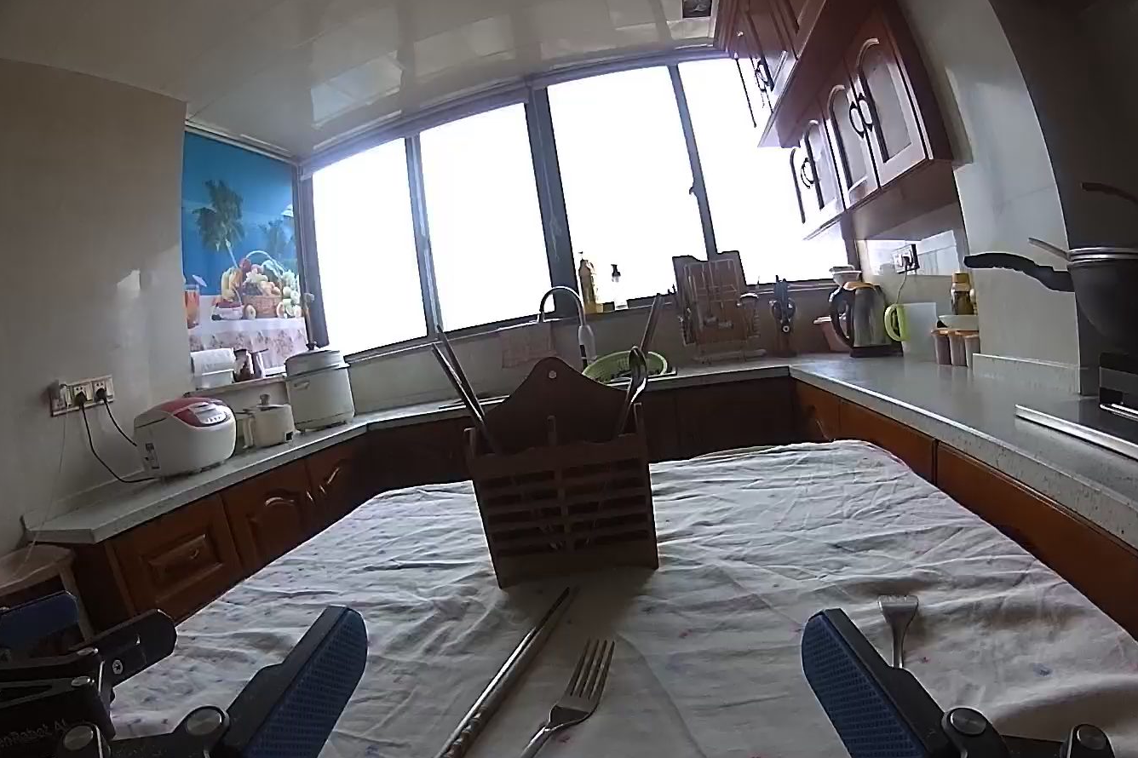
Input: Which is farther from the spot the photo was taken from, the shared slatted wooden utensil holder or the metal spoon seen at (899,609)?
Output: shared slatted wooden utensil holder
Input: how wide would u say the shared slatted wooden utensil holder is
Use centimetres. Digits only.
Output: 14.5
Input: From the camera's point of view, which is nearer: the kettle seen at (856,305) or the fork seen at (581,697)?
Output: fork
